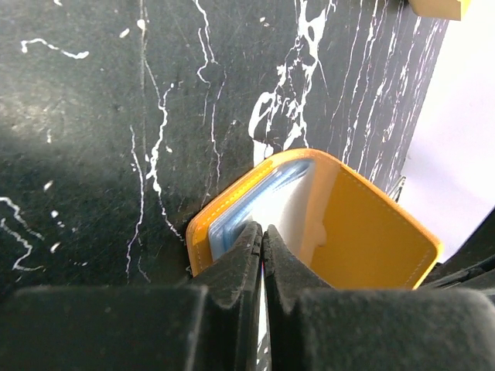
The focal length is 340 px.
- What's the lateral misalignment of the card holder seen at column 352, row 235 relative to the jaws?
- Right by 4 centimetres
